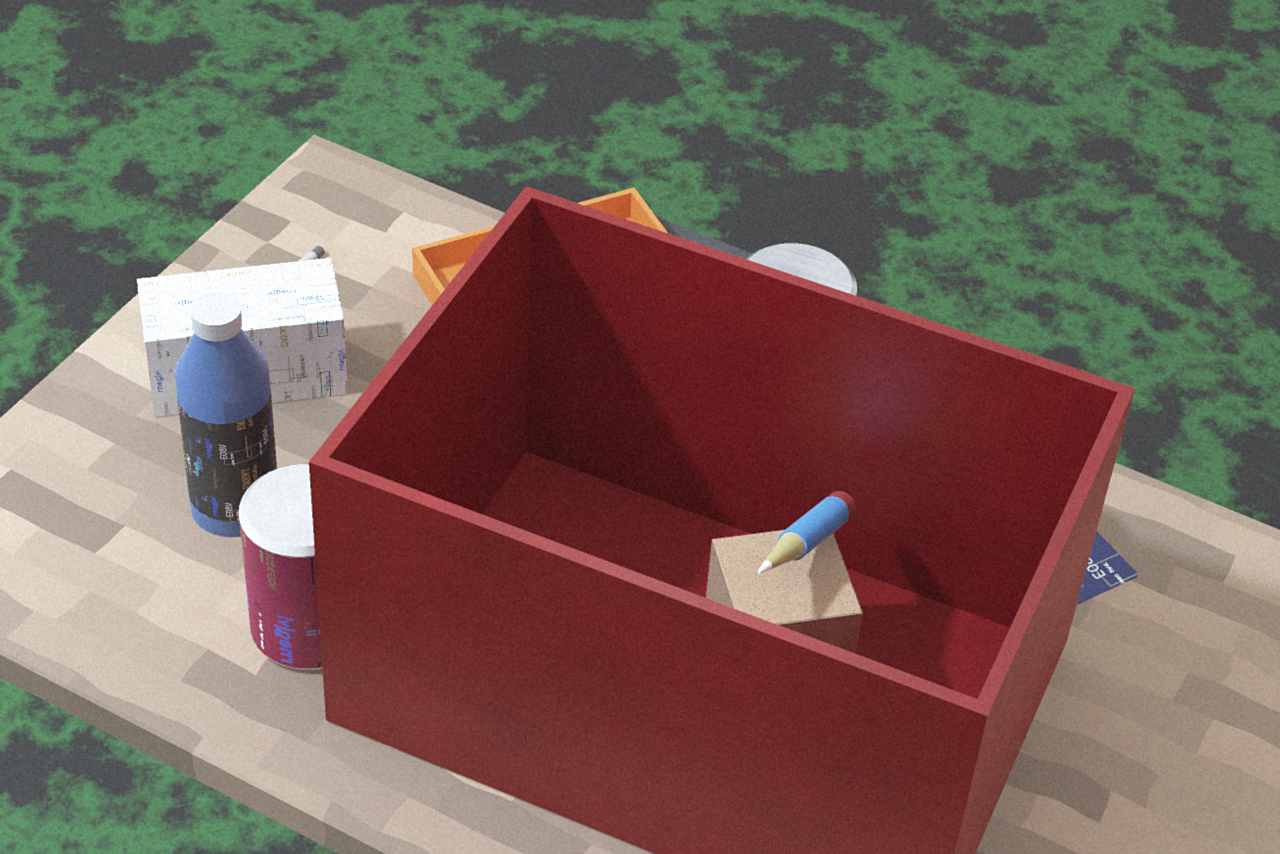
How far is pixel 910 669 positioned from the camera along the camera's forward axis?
4.868ft

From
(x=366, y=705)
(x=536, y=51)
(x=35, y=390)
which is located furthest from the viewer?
(x=536, y=51)

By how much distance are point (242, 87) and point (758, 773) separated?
1.872 metres

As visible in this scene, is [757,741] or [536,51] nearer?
[757,741]

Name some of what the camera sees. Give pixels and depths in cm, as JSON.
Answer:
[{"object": "box", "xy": [272, 318], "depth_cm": 158.3}]

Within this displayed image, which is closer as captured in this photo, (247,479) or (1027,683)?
(1027,683)

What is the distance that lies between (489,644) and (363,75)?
179.4 centimetres

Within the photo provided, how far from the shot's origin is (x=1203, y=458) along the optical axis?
2599 millimetres

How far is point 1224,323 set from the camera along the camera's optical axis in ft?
9.040

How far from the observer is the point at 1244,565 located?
1.566m

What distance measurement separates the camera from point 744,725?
49.98 inches

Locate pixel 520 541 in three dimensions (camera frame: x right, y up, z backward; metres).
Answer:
(-0.062, -0.059, -1.250)

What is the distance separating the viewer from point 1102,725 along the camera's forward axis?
1.466 metres

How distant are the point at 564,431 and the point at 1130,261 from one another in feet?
4.637

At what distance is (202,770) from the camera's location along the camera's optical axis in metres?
1.426

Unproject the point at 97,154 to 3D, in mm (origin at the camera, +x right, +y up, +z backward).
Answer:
(-643, 323, -2870)

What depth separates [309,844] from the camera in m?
2.189

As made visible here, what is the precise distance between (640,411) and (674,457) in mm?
39
